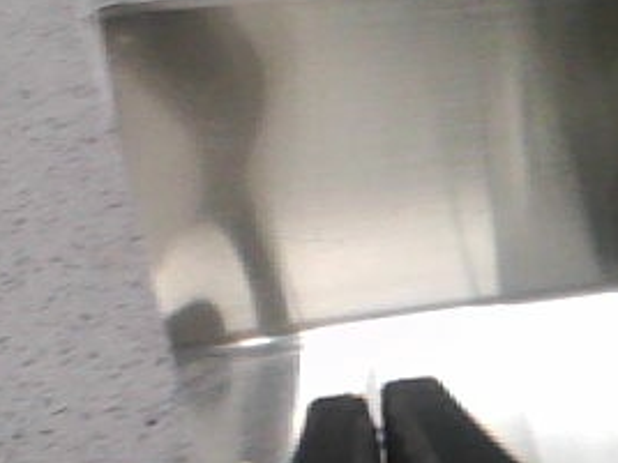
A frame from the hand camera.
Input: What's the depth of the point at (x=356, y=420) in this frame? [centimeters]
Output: 11.6cm
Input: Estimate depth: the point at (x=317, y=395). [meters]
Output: 0.548m
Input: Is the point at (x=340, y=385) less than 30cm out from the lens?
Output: nope
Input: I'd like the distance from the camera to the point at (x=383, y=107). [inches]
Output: 20.3in
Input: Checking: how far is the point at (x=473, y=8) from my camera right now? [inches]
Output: 19.5in
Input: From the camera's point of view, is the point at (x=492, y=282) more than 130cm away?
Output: nope
